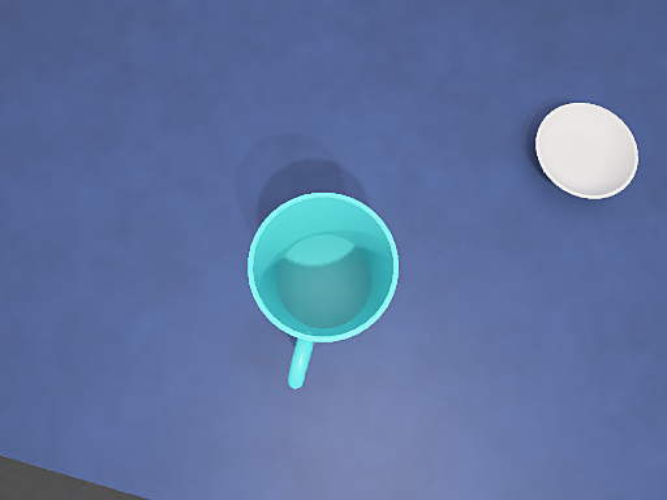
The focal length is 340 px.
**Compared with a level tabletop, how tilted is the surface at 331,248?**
0 deg

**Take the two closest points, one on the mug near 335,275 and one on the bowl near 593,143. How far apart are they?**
17.9 cm

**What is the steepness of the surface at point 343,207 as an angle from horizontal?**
90 deg

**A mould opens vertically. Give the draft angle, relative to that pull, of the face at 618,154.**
47 deg

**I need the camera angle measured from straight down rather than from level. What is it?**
10 deg

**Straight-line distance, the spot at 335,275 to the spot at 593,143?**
28.5 cm

